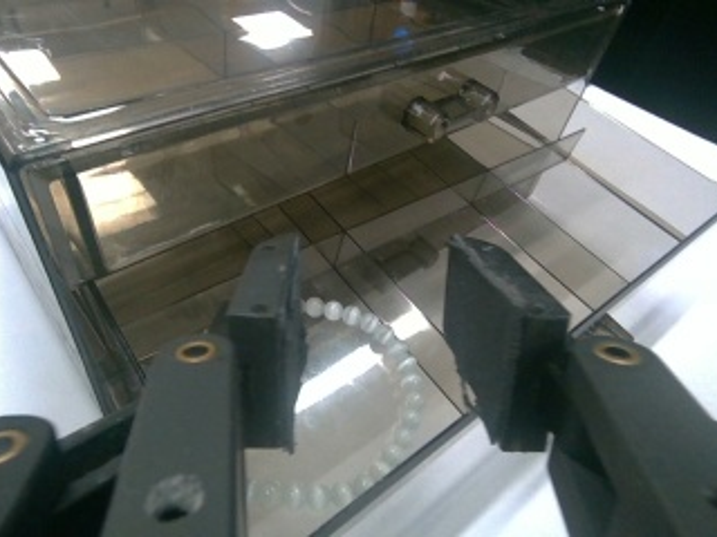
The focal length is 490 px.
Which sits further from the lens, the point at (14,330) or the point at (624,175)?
point at (624,175)
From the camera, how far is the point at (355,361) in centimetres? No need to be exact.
19
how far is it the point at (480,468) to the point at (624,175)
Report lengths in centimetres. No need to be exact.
15
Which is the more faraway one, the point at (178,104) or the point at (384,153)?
point at (384,153)
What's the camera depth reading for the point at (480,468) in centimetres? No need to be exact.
17
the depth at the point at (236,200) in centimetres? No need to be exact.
12
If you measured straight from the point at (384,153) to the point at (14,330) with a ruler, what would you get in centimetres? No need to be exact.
15
